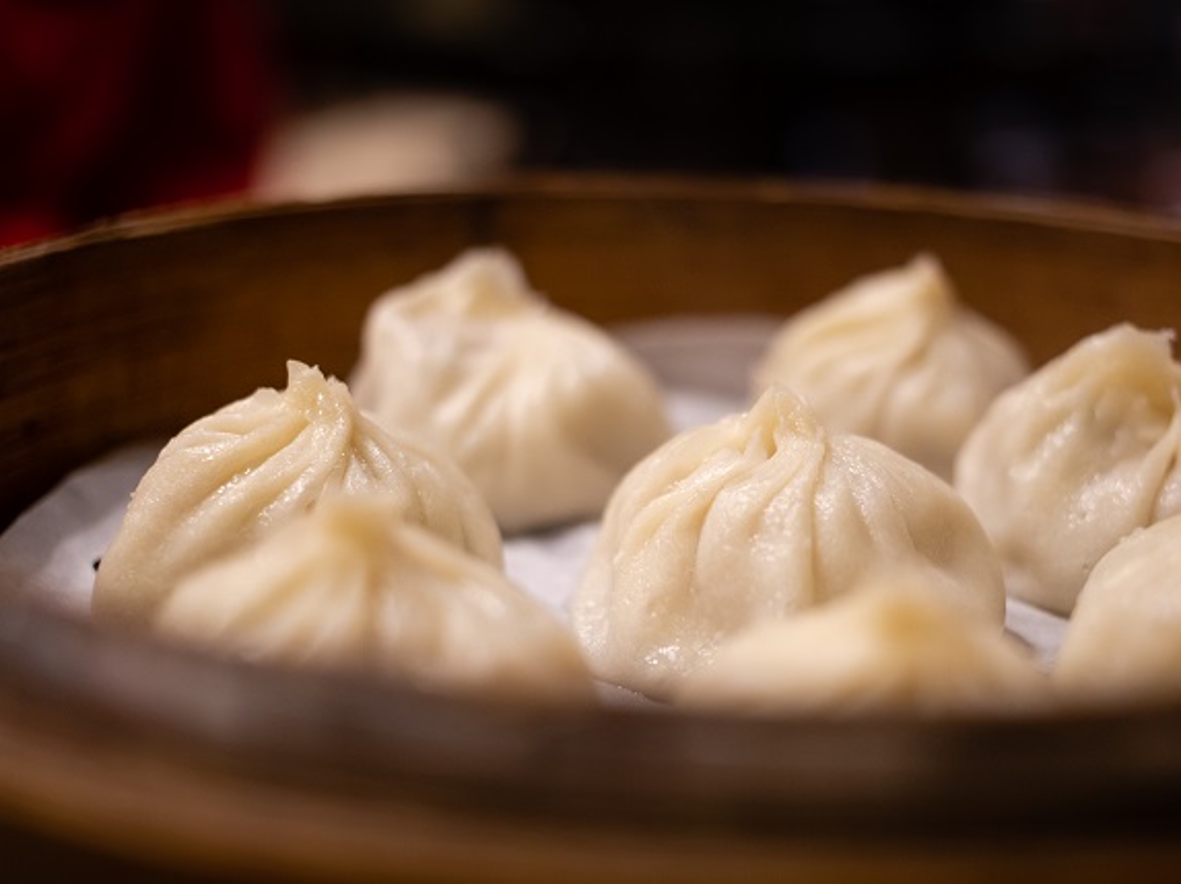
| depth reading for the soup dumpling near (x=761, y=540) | 27.3 cm |
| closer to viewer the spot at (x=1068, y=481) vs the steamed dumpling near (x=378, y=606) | the steamed dumpling near (x=378, y=606) |
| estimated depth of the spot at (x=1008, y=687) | 22.1 cm |
